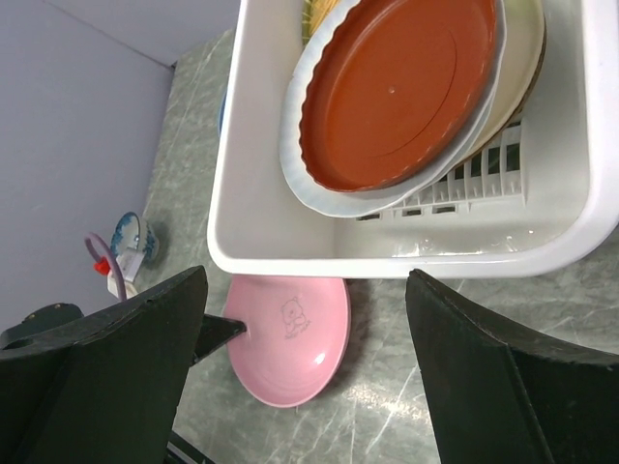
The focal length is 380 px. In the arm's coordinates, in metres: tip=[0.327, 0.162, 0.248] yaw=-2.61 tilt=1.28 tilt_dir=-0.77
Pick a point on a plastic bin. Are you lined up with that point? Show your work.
Plastic bin: at (532, 205)
Spot straight below the gripper: (496, 314)
Gap right in the image ≈ 0.044 m
Gap up in the image ≈ 0.082 m
Image right, in the arm's axes = (cos(yaw), sin(yaw)) = (cos(-2.61), sin(-2.61)) = (-0.862, -0.507)
Image up, in the arm's axes = (-sin(yaw), cos(yaw)) = (0.507, -0.862)
Move = gap right × image right + gap up × image up = 0.044 × (-0.862, -0.507) + 0.082 × (0.507, -0.862) = (0.004, -0.093) m
Target = tip + move = (0.327, 0.162) + (0.004, -0.093) = (0.331, 0.069) m
Length of the move = √(0.004² + (-0.093)²) = 0.093 m
Lined up (within 0.02 m)? 0.093 ≥ 0.02, so no
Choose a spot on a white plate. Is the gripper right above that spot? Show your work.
White plate: at (332, 203)
Spot straight below the gripper: (496, 314)
Gap right in the image ≈ -0.069 m
Gap up in the image ≈ 0.079 m
Image right, in the arm's axes = (cos(yaw), sin(yaw)) = (cos(-2.61), sin(-2.61)) = (-0.862, -0.507)
Image up, in the arm's axes = (-sin(yaw), cos(yaw)) = (0.507, -0.862)
Move = gap right × image right + gap up × image up = -0.069 × (-0.862, -0.507) + 0.079 × (0.507, -0.862) = (0.100, -0.033) m
Target = tip + move = (0.327, 0.162) + (0.100, -0.033) = (0.427, 0.129) m
Length of the move = √(0.100² + (-0.033)²) = 0.105 m
Lined up (within 0.02 m)? 0.105 ≥ 0.02, so no
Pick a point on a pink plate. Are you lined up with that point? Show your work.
Pink plate: at (288, 355)
Spot straight below the gripper: (496, 314)
Gap right in the image ≈ -0.241 m
Gap up in the image ≈ -0.036 m
Image right, in the arm's axes = (cos(yaw), sin(yaw)) = (cos(-2.61), sin(-2.61)) = (-0.862, -0.507)
Image up, in the arm's axes = (-sin(yaw), cos(yaw)) = (0.507, -0.862)
Move = gap right × image right + gap up × image up = -0.241 × (-0.862, -0.507) + (-0.036) × (0.507, -0.862) = (0.189, 0.153) m
Target = tip + move = (0.327, 0.162) + (0.189, 0.153) = (0.516, 0.315) m
Length of the move = √(0.189² + 0.153²) = 0.243 m
Lined up (within 0.02 m)? 0.243 ≥ 0.02, so no
